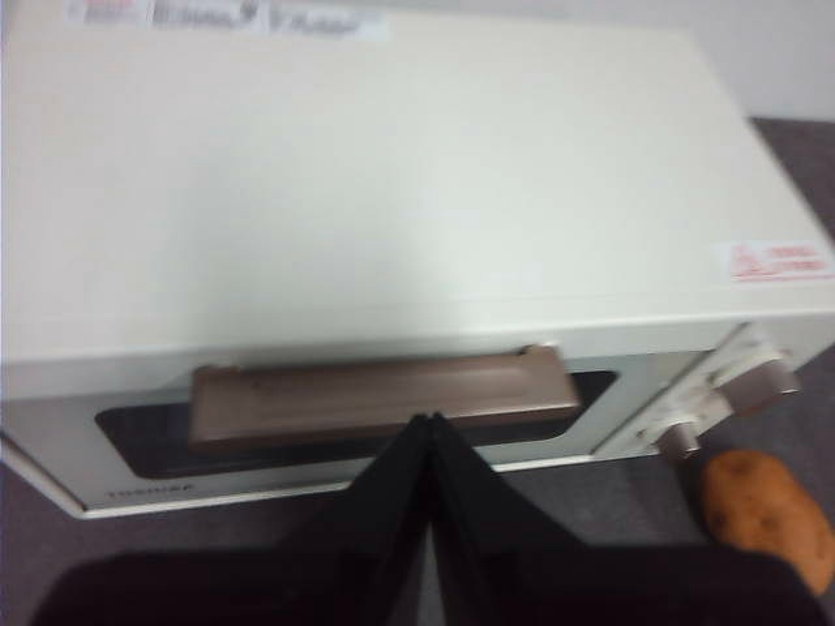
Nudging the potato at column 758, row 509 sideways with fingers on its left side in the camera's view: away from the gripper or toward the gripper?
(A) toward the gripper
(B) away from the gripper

B

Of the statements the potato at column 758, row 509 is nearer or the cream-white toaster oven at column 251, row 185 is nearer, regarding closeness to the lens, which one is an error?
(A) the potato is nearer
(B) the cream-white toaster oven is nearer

A

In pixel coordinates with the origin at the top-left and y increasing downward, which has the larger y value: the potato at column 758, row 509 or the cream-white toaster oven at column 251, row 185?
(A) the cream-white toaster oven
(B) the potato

B

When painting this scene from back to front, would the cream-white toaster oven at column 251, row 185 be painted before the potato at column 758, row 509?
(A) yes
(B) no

B

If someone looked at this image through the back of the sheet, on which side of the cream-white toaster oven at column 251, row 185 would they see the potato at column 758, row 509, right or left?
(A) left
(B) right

A

